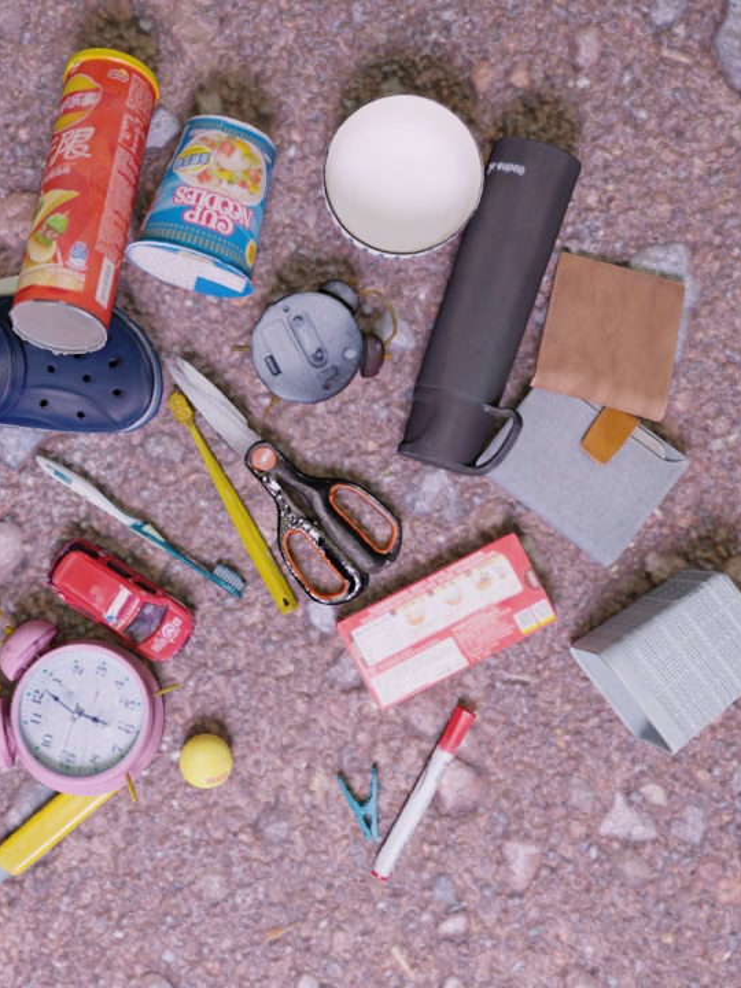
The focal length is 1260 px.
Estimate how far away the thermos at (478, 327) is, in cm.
92.8
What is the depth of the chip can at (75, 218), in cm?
89.9
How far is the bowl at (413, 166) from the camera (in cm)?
93.4
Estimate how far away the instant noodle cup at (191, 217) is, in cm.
92.7
